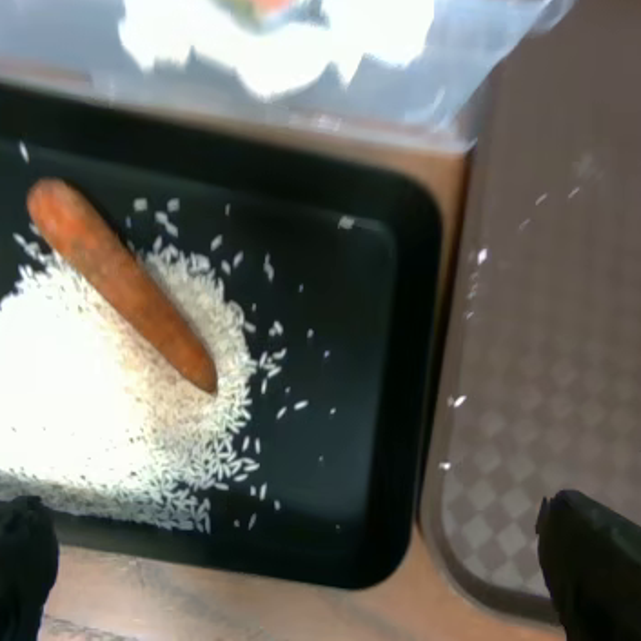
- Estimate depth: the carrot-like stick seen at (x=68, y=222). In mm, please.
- approx. 263 mm
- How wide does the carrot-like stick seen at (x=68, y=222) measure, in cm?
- approx. 2.2 cm
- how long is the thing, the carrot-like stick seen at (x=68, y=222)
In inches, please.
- approx. 4.6 in
